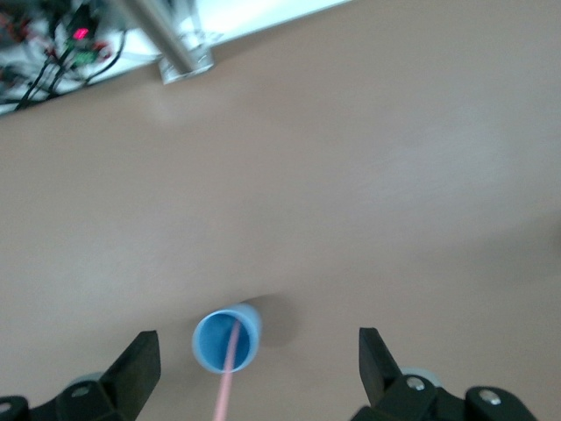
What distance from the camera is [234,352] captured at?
48.3 centimetres

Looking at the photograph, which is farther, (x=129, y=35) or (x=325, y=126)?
(x=129, y=35)

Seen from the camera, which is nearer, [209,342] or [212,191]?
[209,342]

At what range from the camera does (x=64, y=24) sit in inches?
22.23

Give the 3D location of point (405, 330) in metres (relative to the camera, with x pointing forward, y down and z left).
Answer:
(0.509, 0.179, -0.185)

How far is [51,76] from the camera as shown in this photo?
0.58 metres

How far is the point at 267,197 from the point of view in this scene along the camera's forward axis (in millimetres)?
542

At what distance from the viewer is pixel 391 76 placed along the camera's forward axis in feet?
1.75

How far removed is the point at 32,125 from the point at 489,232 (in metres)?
0.78

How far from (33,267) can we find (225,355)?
1.224 feet

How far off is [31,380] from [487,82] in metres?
0.88

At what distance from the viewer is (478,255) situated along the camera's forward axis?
506 mm

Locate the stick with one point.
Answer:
(227, 377)

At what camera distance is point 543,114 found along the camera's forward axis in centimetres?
50.8

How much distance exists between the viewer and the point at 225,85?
0.56m

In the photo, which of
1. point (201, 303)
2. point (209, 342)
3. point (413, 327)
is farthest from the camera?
point (201, 303)

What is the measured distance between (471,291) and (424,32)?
0.41m

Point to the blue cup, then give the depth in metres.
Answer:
(227, 338), 0.510 metres

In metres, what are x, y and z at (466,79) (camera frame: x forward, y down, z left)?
(0.522, -0.206, -0.286)
